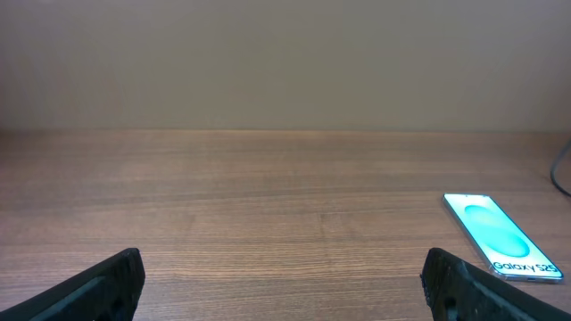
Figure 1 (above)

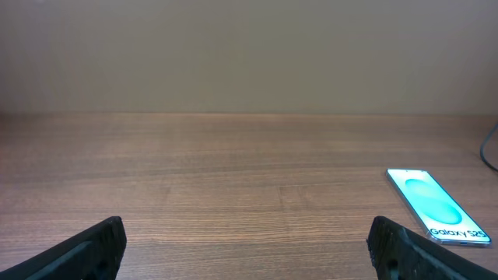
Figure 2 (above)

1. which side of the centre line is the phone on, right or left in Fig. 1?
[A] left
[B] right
[B] right
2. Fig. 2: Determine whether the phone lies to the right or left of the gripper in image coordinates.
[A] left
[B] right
[B] right
